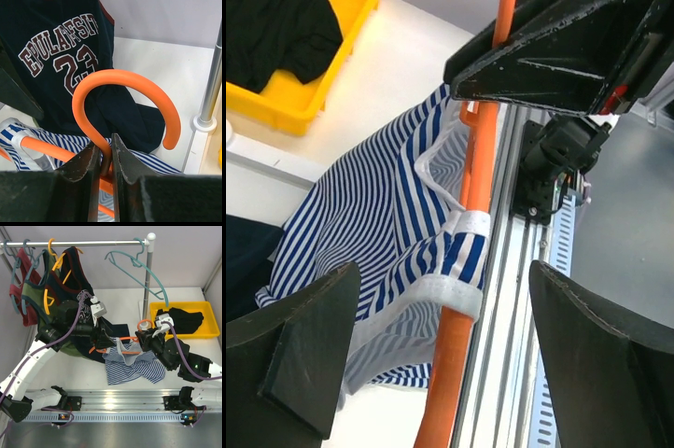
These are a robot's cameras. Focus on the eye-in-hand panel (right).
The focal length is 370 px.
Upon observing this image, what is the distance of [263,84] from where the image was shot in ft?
1.656

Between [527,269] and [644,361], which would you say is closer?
[644,361]

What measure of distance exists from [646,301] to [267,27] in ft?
2.409

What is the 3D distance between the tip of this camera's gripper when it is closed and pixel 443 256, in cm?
1.0

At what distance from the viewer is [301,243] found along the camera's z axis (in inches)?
16.08

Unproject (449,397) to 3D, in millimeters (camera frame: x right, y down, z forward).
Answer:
(0, 69, 145)

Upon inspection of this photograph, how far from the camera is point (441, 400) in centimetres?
14.4

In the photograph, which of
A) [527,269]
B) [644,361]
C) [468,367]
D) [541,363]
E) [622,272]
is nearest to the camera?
[644,361]

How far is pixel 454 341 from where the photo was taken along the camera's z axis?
14.7cm

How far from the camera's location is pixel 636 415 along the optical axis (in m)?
0.067

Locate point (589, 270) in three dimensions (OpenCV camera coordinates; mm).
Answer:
(225, 75, 592)

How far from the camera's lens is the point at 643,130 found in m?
0.780

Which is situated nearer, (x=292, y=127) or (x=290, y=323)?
(x=290, y=323)

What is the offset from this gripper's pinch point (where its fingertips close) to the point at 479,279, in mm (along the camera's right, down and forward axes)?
(15, 4, 7)

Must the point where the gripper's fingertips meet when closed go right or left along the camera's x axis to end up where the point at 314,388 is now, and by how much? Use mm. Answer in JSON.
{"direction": "left", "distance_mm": 35}

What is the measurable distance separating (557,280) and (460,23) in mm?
733

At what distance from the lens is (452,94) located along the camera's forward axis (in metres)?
0.192

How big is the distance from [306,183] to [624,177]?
1.876 ft

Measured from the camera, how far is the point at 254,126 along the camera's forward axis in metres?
0.491

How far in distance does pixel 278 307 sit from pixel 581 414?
84mm

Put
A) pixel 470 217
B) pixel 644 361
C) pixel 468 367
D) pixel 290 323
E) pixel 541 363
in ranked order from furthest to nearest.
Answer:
pixel 541 363 → pixel 468 367 → pixel 470 217 → pixel 290 323 → pixel 644 361

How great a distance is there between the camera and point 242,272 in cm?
38.3

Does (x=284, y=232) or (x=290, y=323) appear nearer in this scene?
(x=290, y=323)

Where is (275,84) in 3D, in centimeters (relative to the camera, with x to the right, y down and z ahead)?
(-25.7, -20.4, 52.4)

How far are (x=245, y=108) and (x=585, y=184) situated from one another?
1.802 feet

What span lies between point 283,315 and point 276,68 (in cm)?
54.6

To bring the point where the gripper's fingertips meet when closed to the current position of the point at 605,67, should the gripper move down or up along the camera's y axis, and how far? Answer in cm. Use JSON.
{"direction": "up", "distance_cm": 9.9}
